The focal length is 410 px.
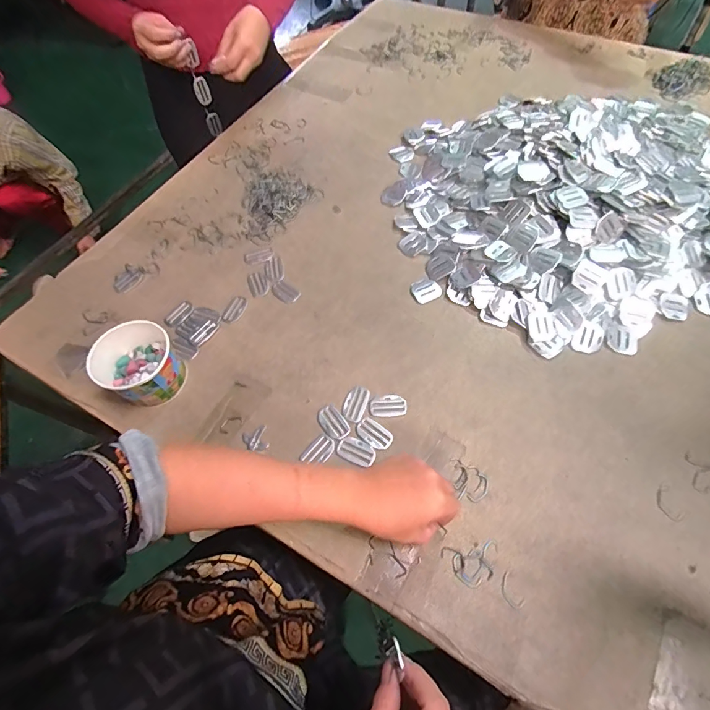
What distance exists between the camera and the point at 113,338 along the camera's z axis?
0.500 m

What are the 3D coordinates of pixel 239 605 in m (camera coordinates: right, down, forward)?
(-0.125, 0.270, 0.440)

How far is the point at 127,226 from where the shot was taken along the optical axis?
698 millimetres

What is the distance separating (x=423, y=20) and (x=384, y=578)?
122.8 centimetres

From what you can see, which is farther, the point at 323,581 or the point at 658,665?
the point at 323,581

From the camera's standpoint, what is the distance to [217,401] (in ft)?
1.723

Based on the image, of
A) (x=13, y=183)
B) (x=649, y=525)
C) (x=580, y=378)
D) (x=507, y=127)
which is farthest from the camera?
(x=13, y=183)

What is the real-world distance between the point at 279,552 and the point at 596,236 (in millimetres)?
604

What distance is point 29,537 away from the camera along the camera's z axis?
9.17 inches

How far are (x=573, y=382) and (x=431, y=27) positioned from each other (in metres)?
0.974

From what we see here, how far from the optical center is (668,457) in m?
0.457

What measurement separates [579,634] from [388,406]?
0.289 meters

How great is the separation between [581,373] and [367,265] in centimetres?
32.7

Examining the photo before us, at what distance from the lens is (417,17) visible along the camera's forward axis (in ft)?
3.358

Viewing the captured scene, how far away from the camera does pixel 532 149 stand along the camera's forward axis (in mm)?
647

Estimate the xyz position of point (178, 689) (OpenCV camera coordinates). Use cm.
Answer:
(-11.0, 20.7, 25.3)

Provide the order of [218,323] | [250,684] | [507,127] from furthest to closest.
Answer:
1. [507,127]
2. [218,323]
3. [250,684]

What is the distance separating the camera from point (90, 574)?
0.853 feet

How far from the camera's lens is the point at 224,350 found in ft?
1.840

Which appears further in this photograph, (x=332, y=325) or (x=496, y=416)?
(x=332, y=325)

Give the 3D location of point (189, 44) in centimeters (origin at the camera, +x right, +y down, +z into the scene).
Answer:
(-29.4, -55.1, 72.4)

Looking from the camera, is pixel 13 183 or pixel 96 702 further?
pixel 13 183

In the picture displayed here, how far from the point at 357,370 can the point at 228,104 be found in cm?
67.2
